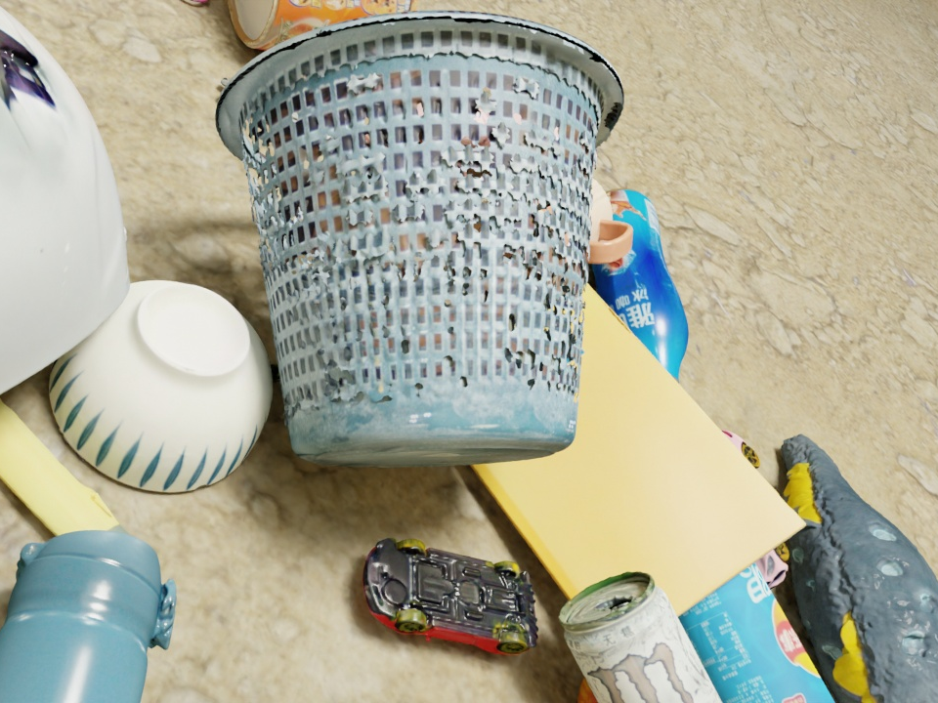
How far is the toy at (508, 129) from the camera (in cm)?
75.9
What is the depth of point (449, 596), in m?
0.47
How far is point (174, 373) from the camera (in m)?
0.44
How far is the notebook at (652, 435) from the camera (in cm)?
55.9
